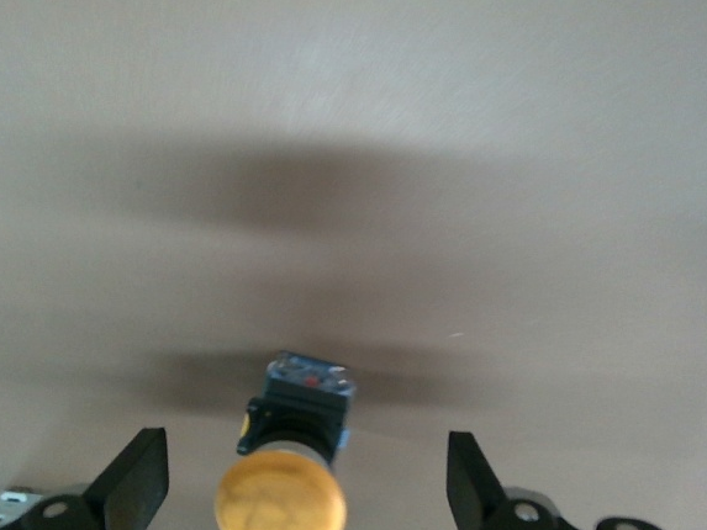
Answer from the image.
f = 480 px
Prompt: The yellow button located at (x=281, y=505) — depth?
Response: 5.3 in.

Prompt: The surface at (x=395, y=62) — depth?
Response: 7.1 in.

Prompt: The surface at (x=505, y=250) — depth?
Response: 7.9 in.

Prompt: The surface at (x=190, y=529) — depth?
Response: 9.0 in.

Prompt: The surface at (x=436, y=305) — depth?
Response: 8.1 in.

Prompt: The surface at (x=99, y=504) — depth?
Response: 4.4 in.

